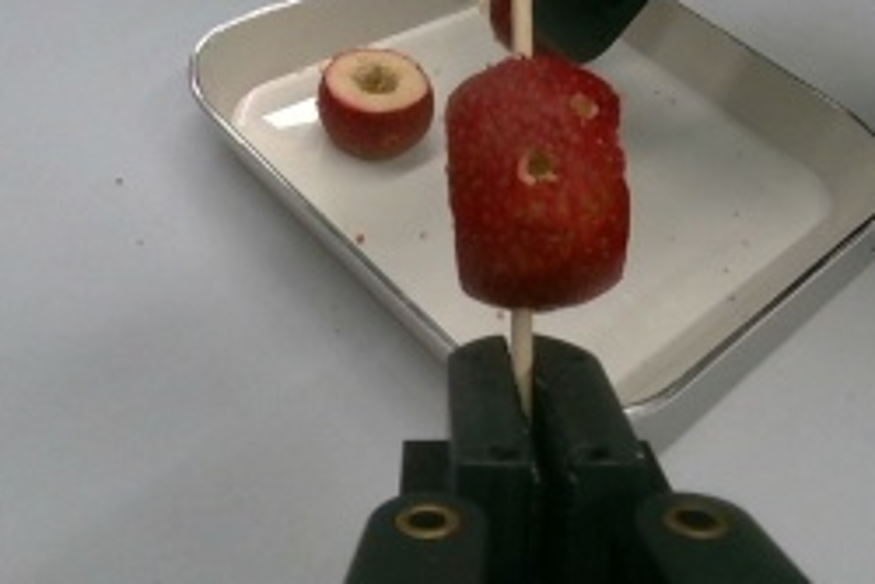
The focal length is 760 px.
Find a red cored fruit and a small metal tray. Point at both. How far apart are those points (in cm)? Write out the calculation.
Red cored fruit: at (372, 85), depth ≈ 19.8 cm
Small metal tray: at (761, 169), depth ≈ 22.1 cm
Gap across the image ≈ 11.3 cm
Depth gap = 22.1 - 19.8 = 2.3 cm
Distance = √(gap across the image² + depth gap²) = √(11.3² + 2.3²) = 11.5 cm
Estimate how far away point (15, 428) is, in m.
0.147
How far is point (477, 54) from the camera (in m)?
0.236
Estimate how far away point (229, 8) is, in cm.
23.7
